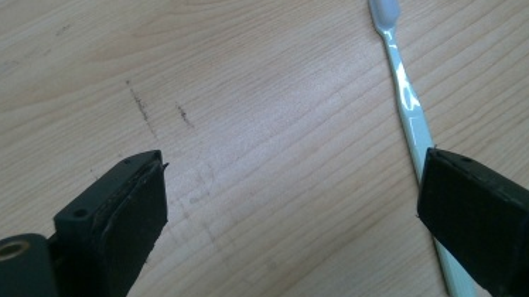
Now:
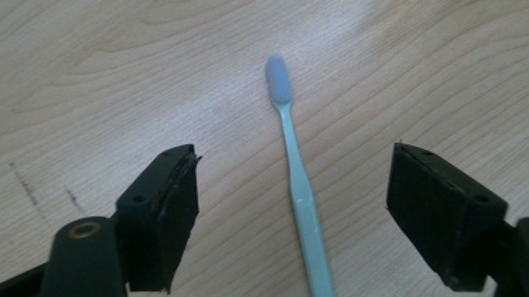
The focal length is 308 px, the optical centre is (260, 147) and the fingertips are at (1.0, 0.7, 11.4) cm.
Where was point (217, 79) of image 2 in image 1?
[323, 10]
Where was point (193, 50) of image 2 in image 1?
out of view
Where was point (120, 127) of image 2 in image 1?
[233, 49]
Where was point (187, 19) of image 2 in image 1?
out of view
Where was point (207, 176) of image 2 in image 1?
[312, 95]
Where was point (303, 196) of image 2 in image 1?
[413, 112]
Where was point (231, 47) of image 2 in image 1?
out of view
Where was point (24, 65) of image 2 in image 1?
out of view
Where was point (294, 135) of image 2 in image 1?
[400, 56]
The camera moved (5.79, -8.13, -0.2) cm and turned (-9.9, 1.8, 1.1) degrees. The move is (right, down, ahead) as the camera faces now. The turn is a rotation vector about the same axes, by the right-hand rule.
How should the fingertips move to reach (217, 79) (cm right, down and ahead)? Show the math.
Same point in image 1: (323, 10)
Lens distortion: small
Corrected for the turn = (323, 10) rotated by (9.9, -1.8, -1.1) degrees = (315, -60)
Disparity in y = -60 - 79 = -139 px
Pixels from centre = -60 - 147 = -207 px
Depth = (focal length * move down - pixels from centre * move ahead) / disparity = (308 * (-8.13) - (-207) * (-0.2)) / (-139) = (-2504.04 - 41.4) / (-139) = -2545.44 / (-139) = 18.3 cm
Right of the camera = (x - centre x) * depth / focal length = (217 - 260) * 18.3 / 308 = -2.6 cm
Down from the camera = (y - centre y) * depth / focal length = (79 - 147) * 18.3 / 308 = -4.0 cm
Offset = (right, down, depth) - fingertips = (-2.6, -4.0, 18.3) - (1.0, 0.7, 11.4) = (-3.6, -4.7, 6.9) cm
Would closing now pinch that exact spot? no
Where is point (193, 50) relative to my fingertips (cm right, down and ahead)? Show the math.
Same point in image 1: out of view, so can't triangulate
Depth by eye: about 18.1 cm
Right of the camera = (x - centre x) * depth / focal length = (193 - 260) * 18.1 / 308 = -3.9 cm
Down from the camera = (y - centre y) * depth / focal length = (50 - 147) * 18.1 / 308 = -5.7 cm
Offset = (right, down, depth) - fingertips = (-3.9, -5.7, 18.1) - (1.0, 0.7, 11.4) = (-4.9, -6.4, 6.7) cm
Would closing now pinch that exact spot? no
